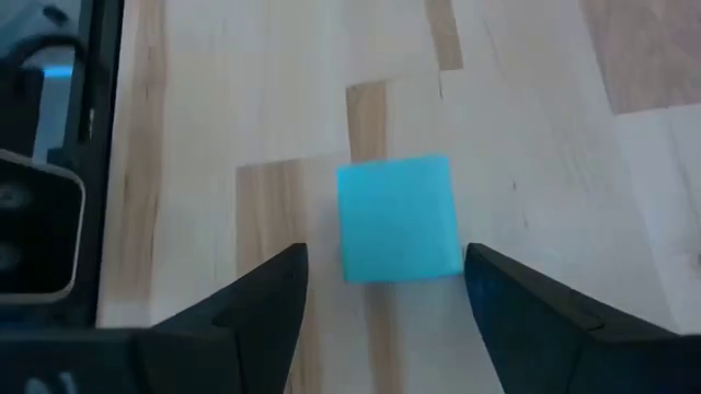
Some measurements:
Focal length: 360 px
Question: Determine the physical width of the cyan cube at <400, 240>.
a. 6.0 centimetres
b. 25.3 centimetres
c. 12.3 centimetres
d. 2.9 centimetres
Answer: d

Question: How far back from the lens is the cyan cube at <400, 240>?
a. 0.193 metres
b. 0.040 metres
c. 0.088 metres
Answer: c

